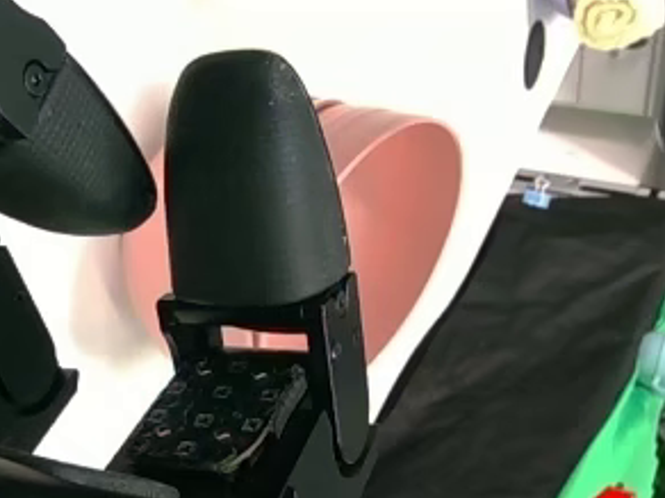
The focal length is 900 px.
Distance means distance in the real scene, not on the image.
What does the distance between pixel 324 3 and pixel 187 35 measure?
0.11 meters

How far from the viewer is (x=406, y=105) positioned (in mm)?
564

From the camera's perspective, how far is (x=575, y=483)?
903 mm

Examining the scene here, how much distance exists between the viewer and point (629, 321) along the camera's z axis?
3.290 ft

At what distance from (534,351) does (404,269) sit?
632 millimetres

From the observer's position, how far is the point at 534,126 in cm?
83.6

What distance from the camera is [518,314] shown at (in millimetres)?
1032

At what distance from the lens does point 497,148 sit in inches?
29.61

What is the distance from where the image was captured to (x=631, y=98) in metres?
1.92

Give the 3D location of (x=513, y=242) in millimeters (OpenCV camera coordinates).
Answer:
(213, -6, 1094)

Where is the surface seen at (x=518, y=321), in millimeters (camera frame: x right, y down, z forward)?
(207, 83, 1028)

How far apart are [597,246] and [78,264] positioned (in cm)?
85.0

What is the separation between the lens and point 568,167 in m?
1.96

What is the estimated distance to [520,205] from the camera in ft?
3.68

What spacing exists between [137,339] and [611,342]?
740 millimetres

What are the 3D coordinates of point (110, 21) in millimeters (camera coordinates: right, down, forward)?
(-76, -78, 309)
